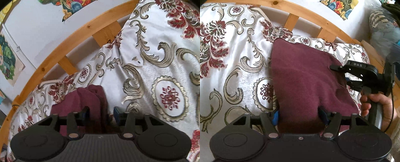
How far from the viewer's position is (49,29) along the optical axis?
1.105 feet

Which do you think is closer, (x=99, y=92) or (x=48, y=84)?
(x=99, y=92)

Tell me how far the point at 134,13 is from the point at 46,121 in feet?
1.116

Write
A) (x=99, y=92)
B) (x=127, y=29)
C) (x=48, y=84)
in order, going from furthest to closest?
(x=48, y=84), (x=127, y=29), (x=99, y=92)

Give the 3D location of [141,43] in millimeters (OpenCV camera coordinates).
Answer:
(95, -103, 190)

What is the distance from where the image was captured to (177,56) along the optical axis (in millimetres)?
119

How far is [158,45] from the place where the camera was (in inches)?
5.99

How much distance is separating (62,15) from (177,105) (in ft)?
1.675

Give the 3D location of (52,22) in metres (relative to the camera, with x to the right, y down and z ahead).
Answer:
(-0.229, -0.308, 0.317)

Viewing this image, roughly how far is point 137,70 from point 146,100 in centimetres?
6.3

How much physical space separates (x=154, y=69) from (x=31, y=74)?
0.607 meters

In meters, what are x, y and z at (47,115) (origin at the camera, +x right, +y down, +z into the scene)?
(-0.216, 0.118, 0.321)

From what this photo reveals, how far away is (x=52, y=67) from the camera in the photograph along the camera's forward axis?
0.394m

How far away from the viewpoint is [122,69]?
19.5 centimetres

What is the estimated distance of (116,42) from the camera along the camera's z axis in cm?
26.9

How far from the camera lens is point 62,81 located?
0.390 metres

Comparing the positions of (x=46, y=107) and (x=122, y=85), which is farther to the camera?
(x=46, y=107)

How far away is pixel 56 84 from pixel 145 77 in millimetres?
386

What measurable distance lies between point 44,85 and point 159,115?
47.6 centimetres

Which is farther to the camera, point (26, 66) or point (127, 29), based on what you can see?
point (26, 66)

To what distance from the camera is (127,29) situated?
0.232 m

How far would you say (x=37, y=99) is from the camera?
36.7cm

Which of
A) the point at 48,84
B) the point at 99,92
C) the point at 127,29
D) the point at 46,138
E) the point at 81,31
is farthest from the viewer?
the point at 48,84
